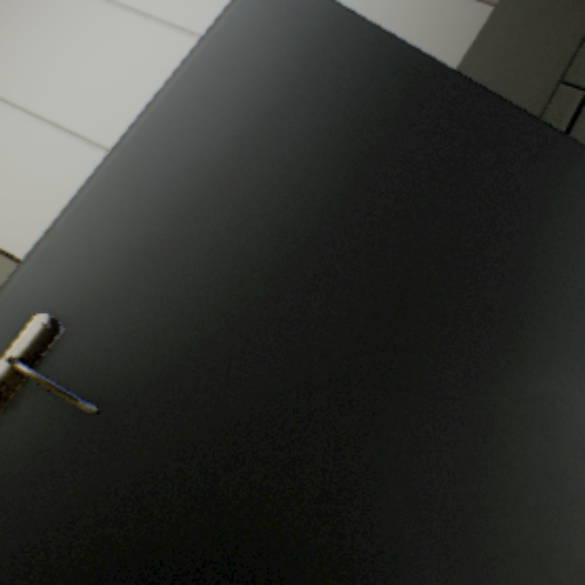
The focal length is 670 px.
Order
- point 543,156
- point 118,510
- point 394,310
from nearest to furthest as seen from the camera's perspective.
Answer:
point 118,510 → point 394,310 → point 543,156

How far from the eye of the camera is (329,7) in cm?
161

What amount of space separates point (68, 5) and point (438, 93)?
1.53 metres

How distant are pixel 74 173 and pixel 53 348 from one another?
919 millimetres

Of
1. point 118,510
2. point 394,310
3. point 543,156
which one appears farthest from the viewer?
point 543,156

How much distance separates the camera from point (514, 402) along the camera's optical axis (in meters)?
1.37

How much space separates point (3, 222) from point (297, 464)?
1.30 meters

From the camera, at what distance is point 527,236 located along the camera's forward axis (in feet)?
4.82

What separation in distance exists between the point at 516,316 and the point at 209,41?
94 centimetres

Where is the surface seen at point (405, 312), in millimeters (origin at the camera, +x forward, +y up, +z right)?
(1421, -42, 247)

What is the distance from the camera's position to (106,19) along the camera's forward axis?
240 cm

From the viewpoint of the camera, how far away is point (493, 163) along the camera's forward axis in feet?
4.97

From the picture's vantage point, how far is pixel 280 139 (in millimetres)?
1520

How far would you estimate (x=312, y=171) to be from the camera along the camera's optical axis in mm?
1502

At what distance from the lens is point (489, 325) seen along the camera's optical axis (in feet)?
4.65

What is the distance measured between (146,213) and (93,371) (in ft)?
1.12

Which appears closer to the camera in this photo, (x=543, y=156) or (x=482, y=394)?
(x=482, y=394)

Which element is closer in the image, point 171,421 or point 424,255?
point 171,421

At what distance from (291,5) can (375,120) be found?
1.17ft

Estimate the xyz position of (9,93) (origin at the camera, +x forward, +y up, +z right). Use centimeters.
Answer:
(235, 66, -91)

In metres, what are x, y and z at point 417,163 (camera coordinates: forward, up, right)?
(1.51, 0.30, 0.29)

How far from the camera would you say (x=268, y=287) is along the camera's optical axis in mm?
1432
